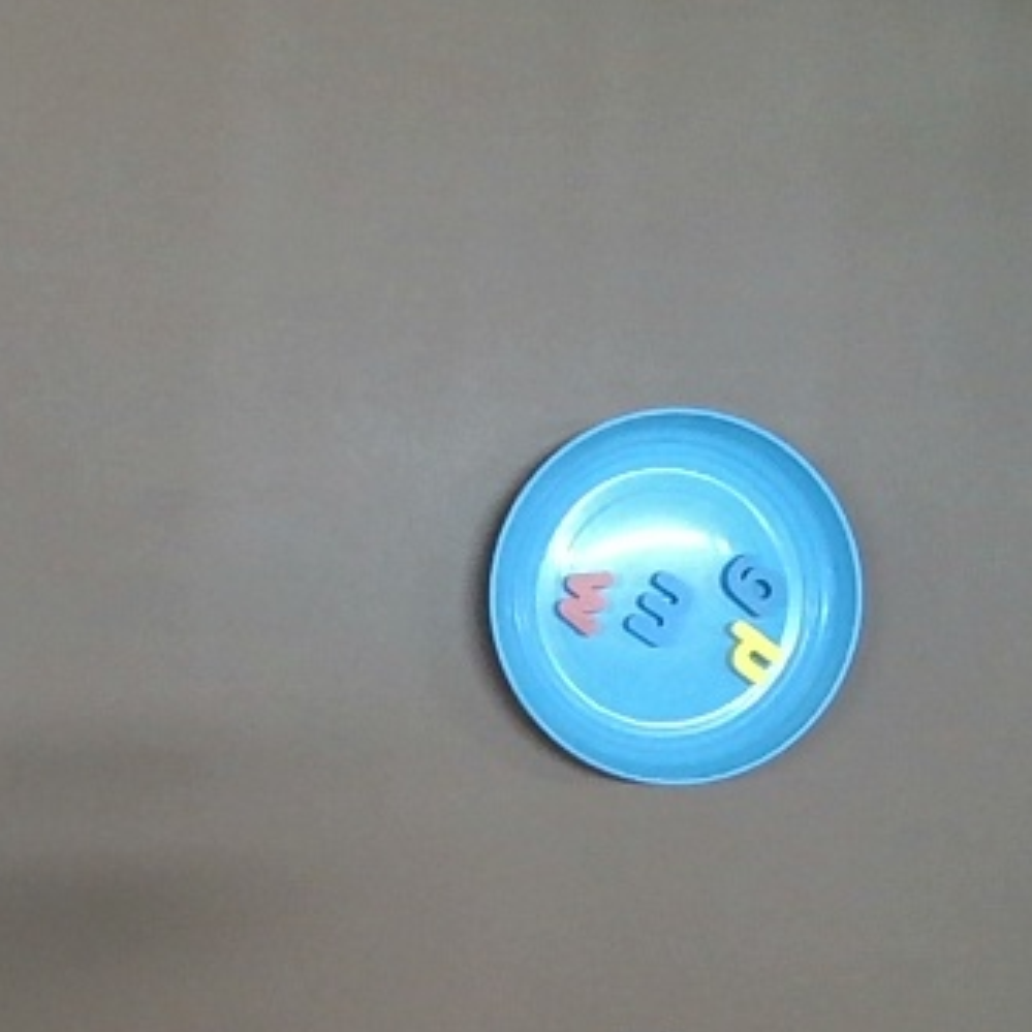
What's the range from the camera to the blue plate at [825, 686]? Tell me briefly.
Looking through the camera, the blue plate at [825, 686] is about 62.8 cm away.
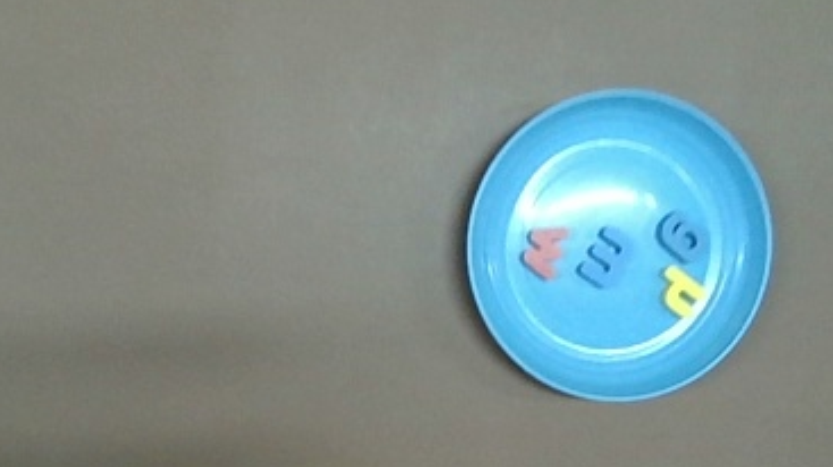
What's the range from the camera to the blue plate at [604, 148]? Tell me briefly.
Looking through the camera, the blue plate at [604, 148] is about 56.7 cm away.
